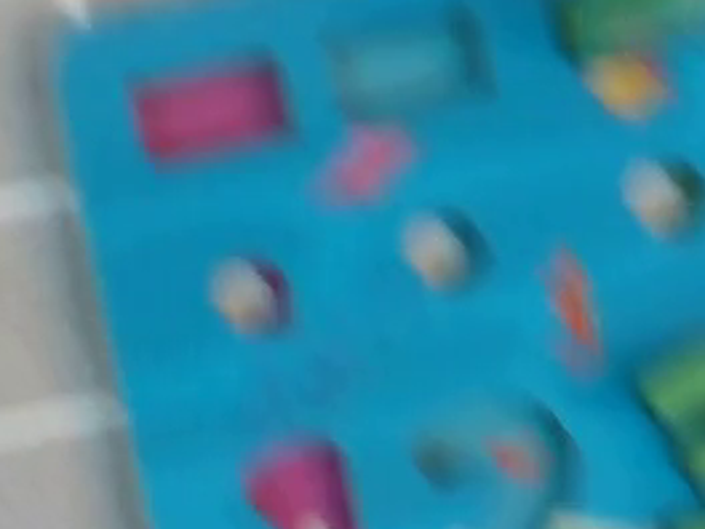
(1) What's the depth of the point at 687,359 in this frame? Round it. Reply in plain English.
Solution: The image puts the point at 687,359 at a depth of 27 cm.
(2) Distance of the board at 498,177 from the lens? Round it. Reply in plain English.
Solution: In camera coordinates, the board at 498,177 has a depth of 27 cm.
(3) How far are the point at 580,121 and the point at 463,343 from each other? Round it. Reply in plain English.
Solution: distance from the point at 580,121 to the point at 463,343 is roughly 4 cm
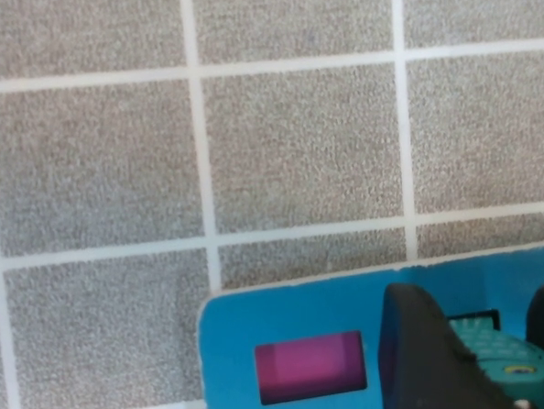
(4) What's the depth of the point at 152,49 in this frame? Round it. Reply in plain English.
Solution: The image puts the point at 152,49 at a depth of 13 cm.
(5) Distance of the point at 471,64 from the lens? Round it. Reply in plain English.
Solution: In camera coordinates, the point at 471,64 has a depth of 14 cm.
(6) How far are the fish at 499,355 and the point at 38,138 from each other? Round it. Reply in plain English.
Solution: distance from the fish at 499,355 to the point at 38,138 is roughly 11 cm
